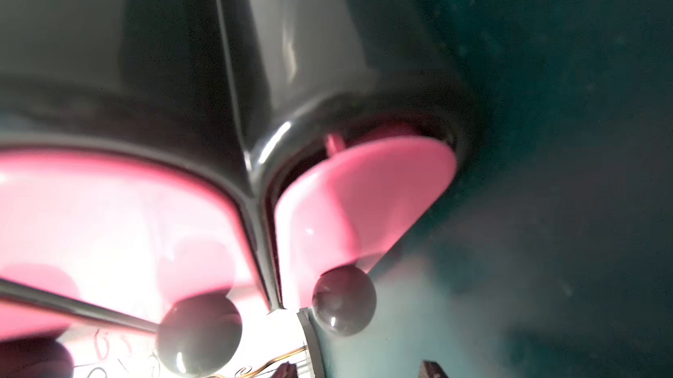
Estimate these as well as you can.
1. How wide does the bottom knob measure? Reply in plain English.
I'd estimate 2.9 cm.
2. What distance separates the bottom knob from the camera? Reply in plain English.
11.5 cm.
